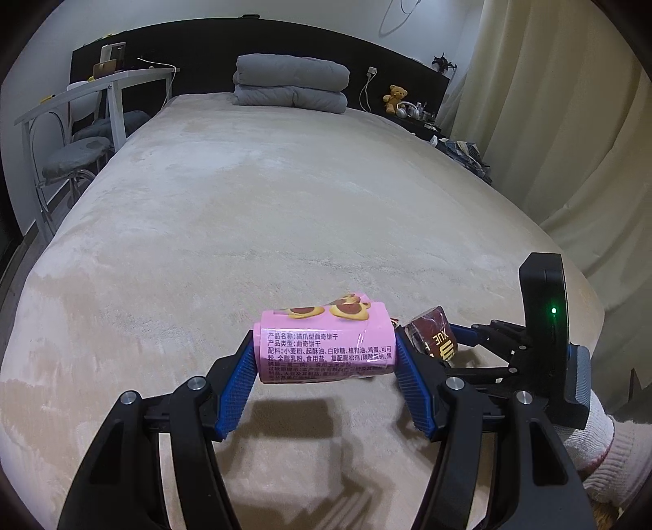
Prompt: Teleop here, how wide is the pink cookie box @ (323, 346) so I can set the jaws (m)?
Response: 0.034 m

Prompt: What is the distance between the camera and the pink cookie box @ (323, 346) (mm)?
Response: 99 mm

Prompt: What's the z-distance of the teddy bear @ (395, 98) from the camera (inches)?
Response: 62.4 in

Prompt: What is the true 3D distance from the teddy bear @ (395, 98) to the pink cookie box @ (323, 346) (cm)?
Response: 211.3 cm

